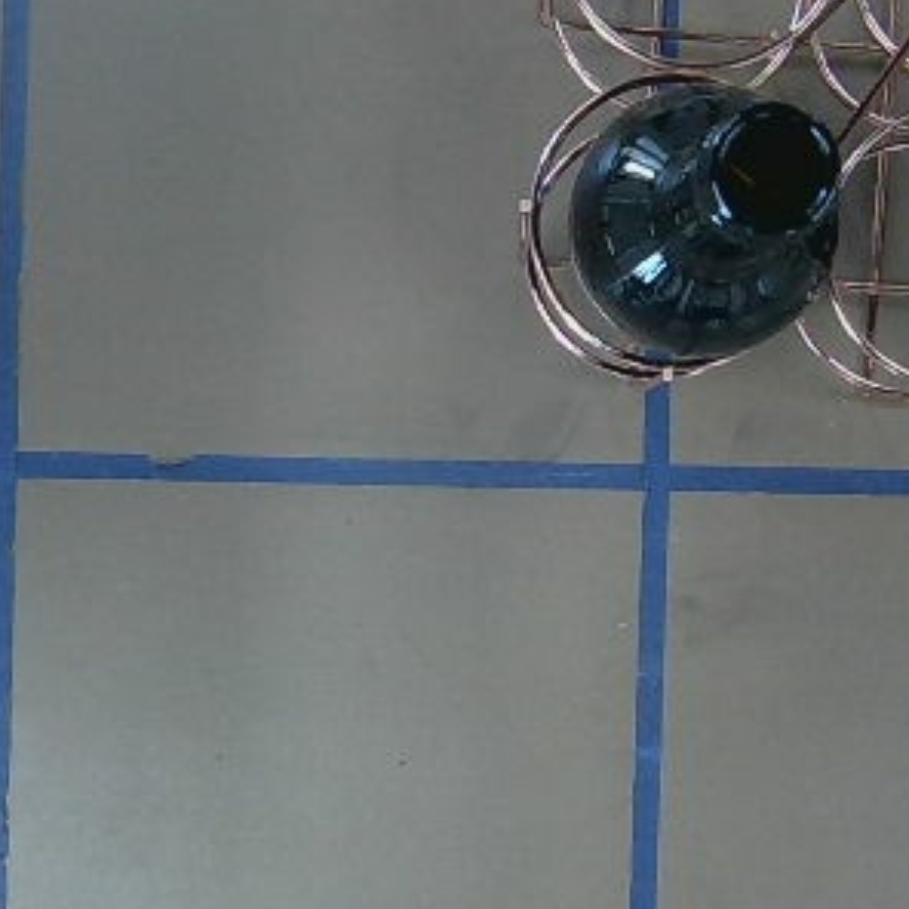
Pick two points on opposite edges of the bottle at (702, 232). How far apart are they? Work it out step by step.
Actual size ≈ 6.8 cm
Edges: (696, 353), (711, 86)
Apparent size = √((711 − 696)² + (353 − 86)²) = 267 px
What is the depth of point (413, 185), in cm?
53.2
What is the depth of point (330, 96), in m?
0.53
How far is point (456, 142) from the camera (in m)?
0.53
